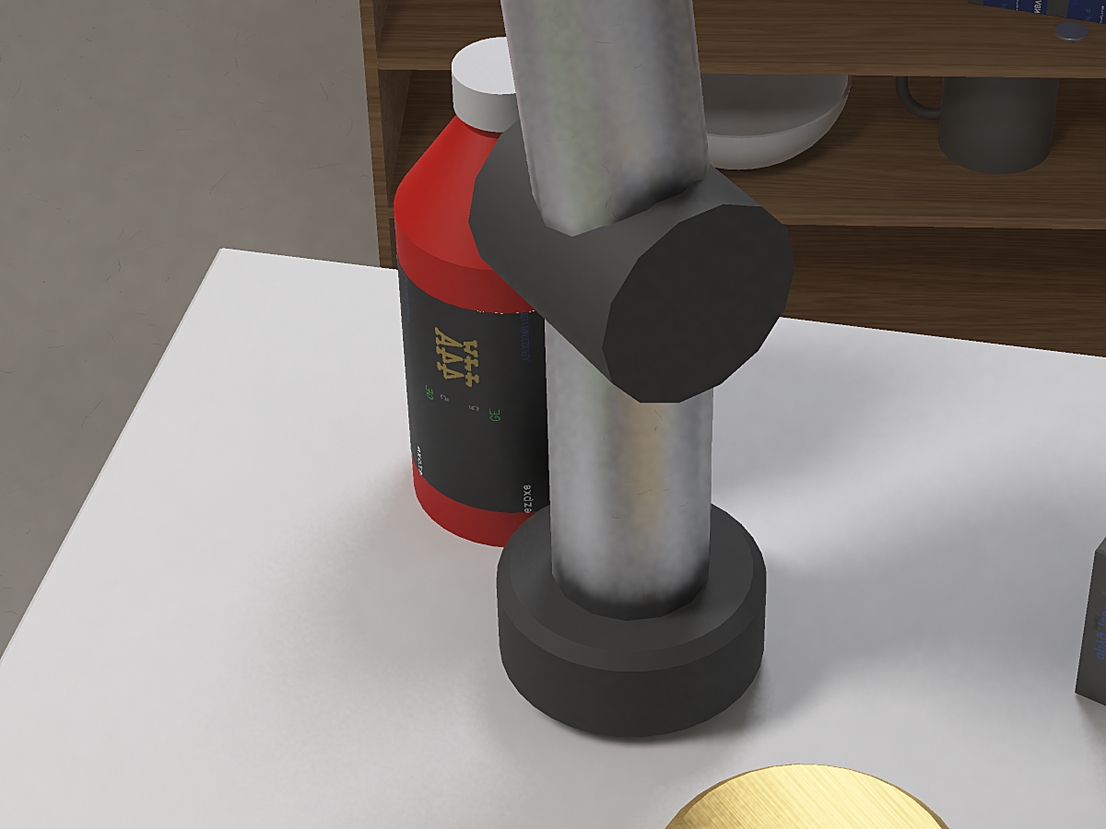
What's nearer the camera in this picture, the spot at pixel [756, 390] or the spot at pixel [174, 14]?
The spot at pixel [756, 390].

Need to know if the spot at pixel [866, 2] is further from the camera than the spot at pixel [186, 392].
Yep.

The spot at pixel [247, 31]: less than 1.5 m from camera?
Nope.

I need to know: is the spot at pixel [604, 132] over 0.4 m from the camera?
Yep.

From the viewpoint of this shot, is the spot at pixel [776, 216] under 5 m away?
Yep.

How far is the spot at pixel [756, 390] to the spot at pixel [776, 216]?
Approx. 1.17 m.

